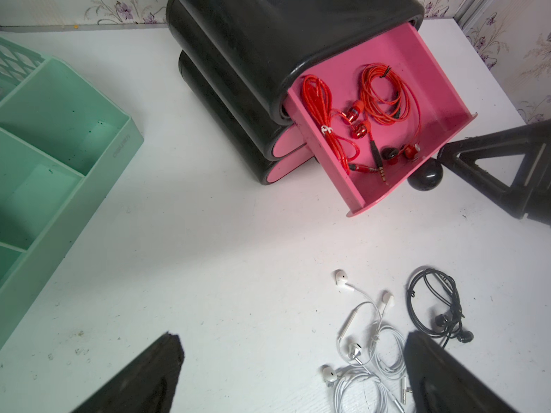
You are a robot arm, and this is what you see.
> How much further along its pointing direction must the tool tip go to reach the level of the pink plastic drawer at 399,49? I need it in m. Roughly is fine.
Estimated 0.24 m.
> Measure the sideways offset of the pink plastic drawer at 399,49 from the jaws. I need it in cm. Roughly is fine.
Around 11 cm to the right.
